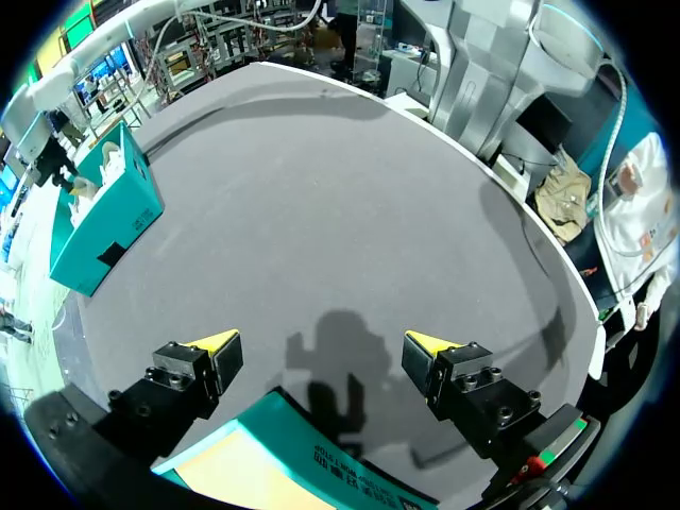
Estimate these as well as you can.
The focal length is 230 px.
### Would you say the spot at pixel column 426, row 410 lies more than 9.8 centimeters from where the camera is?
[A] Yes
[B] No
A

